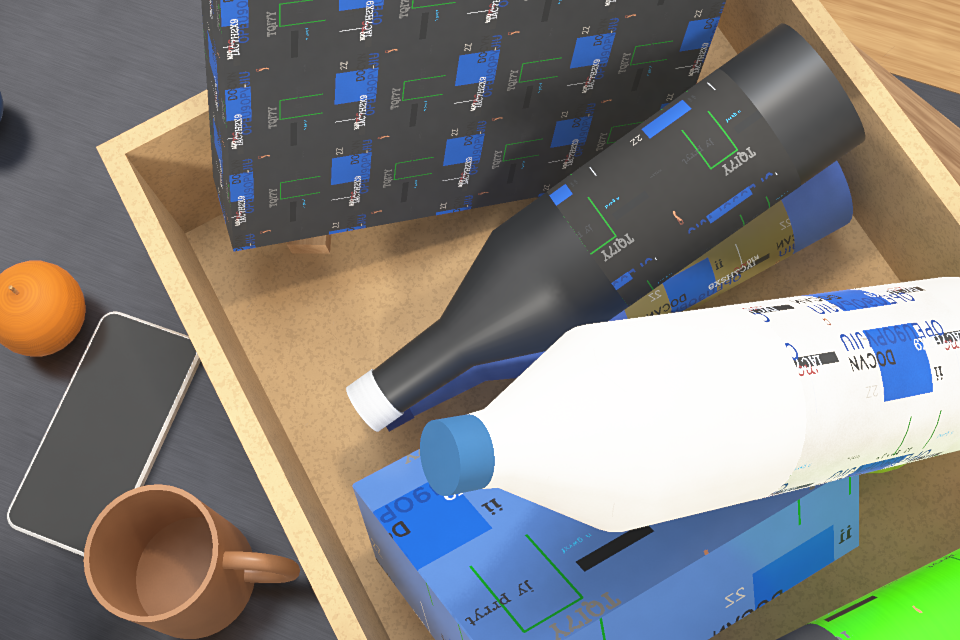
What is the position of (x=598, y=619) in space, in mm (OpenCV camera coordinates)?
(54, 138, 627)

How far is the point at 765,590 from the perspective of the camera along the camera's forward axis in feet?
2.252

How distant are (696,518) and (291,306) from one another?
0.322 m

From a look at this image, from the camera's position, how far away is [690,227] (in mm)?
696

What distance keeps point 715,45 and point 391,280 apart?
0.266 metres

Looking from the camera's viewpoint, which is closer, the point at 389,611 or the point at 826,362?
the point at 826,362

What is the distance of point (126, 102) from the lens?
93.5 cm

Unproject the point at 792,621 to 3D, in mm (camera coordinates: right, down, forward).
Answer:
(178, 171, 775)

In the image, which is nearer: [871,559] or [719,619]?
[719,619]

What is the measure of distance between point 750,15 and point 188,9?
38.9 centimetres

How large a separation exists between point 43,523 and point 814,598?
46.2cm

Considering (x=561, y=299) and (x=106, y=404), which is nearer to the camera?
(x=561, y=299)

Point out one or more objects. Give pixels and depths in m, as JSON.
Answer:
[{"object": "phone", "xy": [104, 429], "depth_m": 0.848}, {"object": "mug", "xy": [171, 562], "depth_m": 0.821}]

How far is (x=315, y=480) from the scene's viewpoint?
82.9cm

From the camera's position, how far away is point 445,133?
761mm

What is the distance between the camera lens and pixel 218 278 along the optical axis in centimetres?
88.0

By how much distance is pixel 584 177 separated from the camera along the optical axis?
710mm

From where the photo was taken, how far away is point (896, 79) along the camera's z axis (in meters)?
0.885
